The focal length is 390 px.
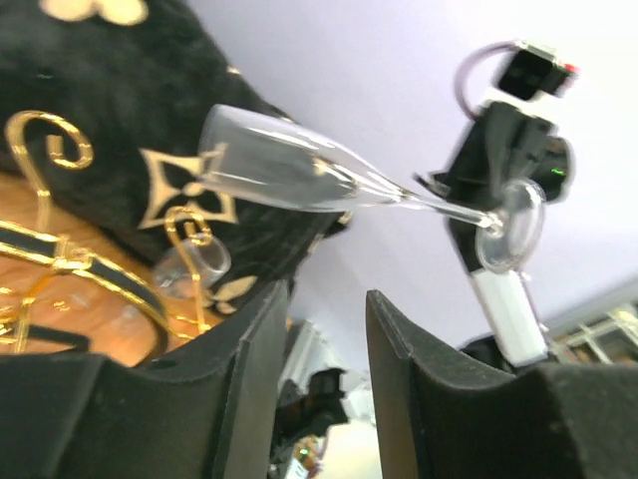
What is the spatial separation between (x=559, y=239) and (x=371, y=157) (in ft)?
1.404

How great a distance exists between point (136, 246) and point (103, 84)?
0.761 feet

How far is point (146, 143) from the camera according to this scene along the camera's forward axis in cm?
48.8

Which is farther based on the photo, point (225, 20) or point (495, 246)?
point (225, 20)

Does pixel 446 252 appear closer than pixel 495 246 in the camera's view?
No

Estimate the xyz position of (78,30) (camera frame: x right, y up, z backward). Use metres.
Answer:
(-0.281, 0.242, -0.437)

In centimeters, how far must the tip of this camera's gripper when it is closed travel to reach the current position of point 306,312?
84.9

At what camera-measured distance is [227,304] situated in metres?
0.660

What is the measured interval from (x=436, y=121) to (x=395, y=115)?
8.2 cm

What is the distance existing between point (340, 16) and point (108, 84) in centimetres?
46.8

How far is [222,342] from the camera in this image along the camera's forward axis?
0.086 metres

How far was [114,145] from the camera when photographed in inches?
18.76

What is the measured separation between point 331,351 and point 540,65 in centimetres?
80.5

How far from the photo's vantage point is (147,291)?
26.1 cm

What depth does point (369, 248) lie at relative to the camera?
89.2 cm

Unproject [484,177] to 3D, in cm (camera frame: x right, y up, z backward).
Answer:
(13.5, 5.6, -32.8)

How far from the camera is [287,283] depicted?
712 mm

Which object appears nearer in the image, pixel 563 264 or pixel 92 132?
pixel 92 132

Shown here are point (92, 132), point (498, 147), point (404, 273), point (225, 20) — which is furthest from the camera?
point (404, 273)

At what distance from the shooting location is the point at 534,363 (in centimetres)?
53.2

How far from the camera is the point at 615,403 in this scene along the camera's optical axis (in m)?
0.031

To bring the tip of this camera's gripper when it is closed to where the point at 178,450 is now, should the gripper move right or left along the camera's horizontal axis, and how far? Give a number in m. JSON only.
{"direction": "left", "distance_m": 0.019}

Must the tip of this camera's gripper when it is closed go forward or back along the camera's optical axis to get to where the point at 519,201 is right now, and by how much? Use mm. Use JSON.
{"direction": "forward", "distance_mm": 100}

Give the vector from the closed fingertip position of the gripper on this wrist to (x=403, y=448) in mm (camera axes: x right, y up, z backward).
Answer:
(15, -20, 77)

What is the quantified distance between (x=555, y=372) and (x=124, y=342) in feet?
1.954

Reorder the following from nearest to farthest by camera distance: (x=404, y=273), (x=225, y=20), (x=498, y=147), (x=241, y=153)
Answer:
(x=241, y=153)
(x=498, y=147)
(x=225, y=20)
(x=404, y=273)

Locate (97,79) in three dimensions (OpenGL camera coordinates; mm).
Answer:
(-267, 192, -451)
